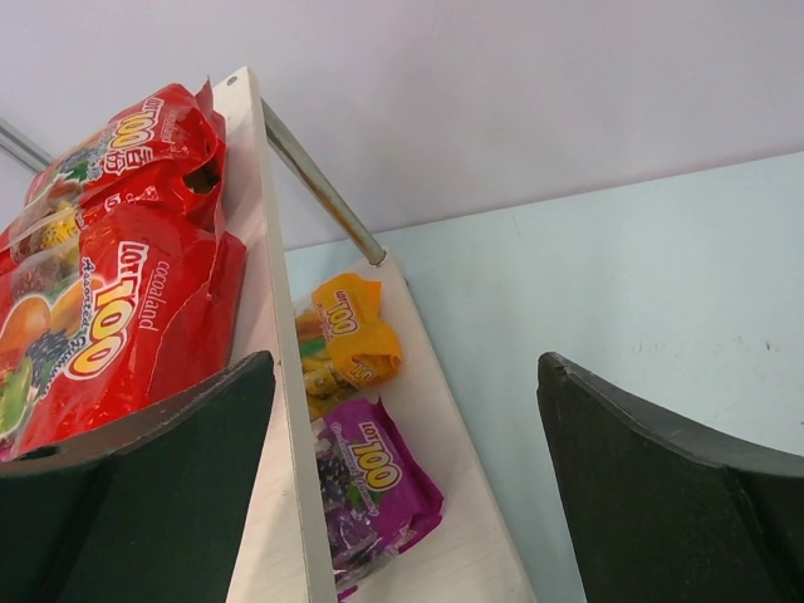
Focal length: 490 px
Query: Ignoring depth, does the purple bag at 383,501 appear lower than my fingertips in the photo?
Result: yes
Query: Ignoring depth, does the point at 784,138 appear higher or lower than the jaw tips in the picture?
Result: higher
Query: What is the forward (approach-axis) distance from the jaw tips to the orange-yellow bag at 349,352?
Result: 8.0 inches
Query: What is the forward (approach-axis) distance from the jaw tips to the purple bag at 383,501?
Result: 2.0 inches
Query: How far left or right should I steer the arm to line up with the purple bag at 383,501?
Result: 0.8 inches to the left
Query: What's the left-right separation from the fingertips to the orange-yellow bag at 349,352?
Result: 2.3 inches to the left
